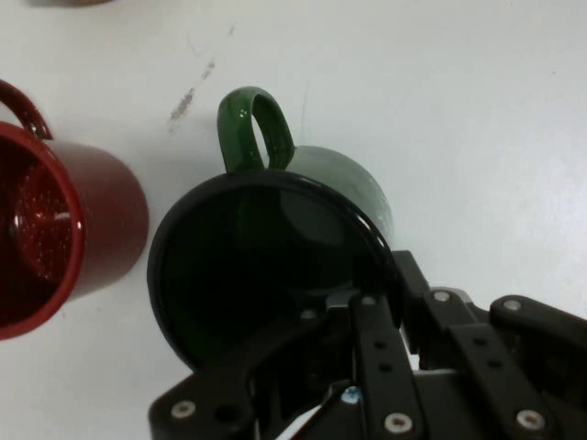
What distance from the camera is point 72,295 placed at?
25.1 cm

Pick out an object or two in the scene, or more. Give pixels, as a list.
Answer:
- green mug [275, 257]

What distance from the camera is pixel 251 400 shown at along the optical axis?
0.371 feet

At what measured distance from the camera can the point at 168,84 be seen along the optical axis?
31.9cm

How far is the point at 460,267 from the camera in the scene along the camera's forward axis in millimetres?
308

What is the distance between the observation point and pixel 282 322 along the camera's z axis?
0.146 metres

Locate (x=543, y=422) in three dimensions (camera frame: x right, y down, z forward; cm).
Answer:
(4.1, 3.3, 9.2)

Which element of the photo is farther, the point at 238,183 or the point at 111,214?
the point at 111,214

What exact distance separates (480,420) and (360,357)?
0.026m

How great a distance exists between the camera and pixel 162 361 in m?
0.330

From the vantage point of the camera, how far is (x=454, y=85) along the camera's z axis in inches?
11.87

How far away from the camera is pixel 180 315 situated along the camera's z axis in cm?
20.7

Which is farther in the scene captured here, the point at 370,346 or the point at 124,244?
the point at 124,244

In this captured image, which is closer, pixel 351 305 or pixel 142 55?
pixel 351 305

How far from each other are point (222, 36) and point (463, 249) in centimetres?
18.0

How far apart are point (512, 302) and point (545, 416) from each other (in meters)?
0.059

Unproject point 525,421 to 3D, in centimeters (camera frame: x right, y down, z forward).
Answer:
(3.8, 3.3, 9.2)

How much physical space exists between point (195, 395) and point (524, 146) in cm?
24.7
